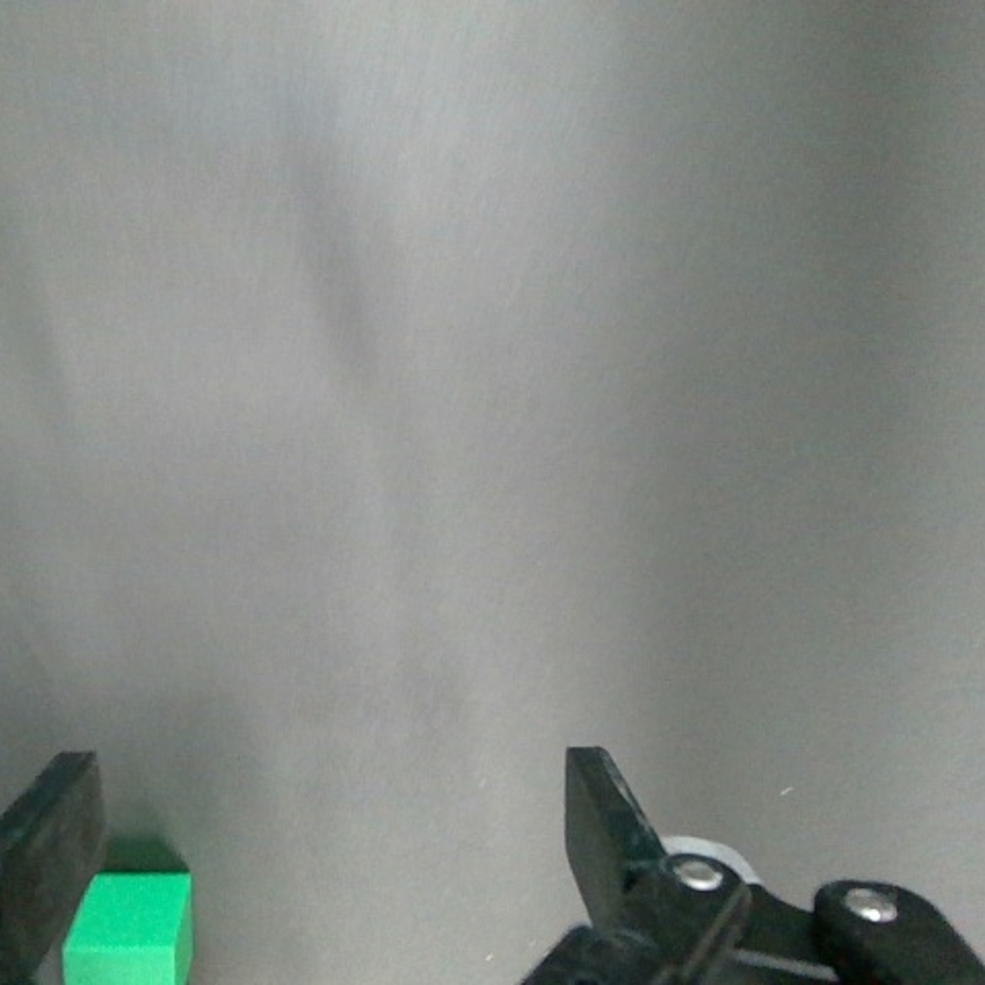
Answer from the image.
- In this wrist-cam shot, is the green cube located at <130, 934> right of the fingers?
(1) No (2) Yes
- 1
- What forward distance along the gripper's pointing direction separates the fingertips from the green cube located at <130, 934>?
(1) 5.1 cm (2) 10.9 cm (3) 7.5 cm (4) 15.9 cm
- 3
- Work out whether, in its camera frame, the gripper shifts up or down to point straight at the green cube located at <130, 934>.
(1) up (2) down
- 2
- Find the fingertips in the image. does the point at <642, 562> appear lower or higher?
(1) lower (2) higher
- 2
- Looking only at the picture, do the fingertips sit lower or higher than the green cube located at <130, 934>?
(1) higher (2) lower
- 1
